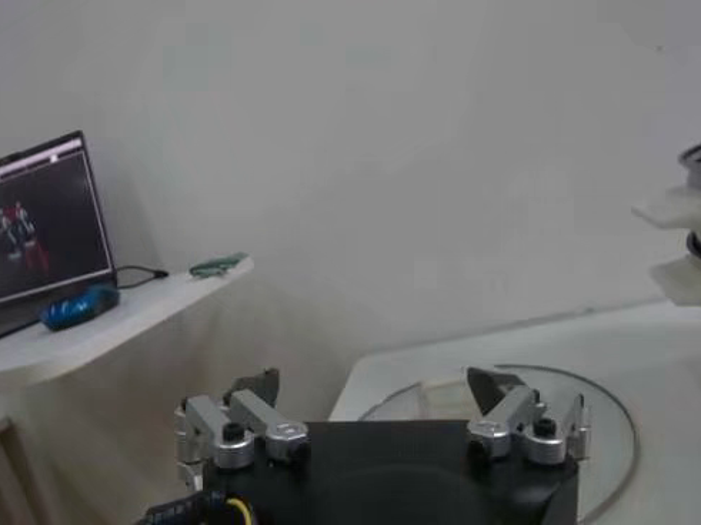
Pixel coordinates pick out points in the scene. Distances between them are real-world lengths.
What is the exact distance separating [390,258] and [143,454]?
66.0 centimetres

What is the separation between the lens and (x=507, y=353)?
61.8cm

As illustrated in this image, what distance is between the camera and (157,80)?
75.4cm

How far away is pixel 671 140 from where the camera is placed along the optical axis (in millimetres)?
595

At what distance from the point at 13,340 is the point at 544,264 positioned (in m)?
0.67

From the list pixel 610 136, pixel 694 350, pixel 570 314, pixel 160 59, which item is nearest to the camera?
pixel 694 350

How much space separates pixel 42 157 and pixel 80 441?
59.9 cm

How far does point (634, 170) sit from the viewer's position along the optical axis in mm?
613

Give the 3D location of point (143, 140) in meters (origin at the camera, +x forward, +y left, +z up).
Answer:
(0.785, 0.347, 0.204)

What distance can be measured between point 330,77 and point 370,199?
185 millimetres

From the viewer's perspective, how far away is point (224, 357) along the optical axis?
0.84 m

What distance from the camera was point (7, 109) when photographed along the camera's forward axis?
839 millimetres

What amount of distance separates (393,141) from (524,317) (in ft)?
1.06

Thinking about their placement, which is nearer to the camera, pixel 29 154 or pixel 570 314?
pixel 570 314

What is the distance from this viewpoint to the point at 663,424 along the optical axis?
403 millimetres

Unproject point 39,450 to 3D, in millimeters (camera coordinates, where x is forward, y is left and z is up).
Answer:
(1016, 684, -412)

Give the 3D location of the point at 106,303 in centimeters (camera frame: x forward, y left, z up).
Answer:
(50.9, 26.7, -4.4)

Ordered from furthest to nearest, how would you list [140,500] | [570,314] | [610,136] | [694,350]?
[140,500]
[570,314]
[610,136]
[694,350]

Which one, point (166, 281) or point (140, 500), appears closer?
point (166, 281)

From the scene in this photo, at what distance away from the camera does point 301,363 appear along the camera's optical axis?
803mm

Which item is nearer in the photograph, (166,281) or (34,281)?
(166,281)

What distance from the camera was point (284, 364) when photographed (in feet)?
2.67

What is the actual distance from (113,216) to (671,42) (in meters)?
0.88
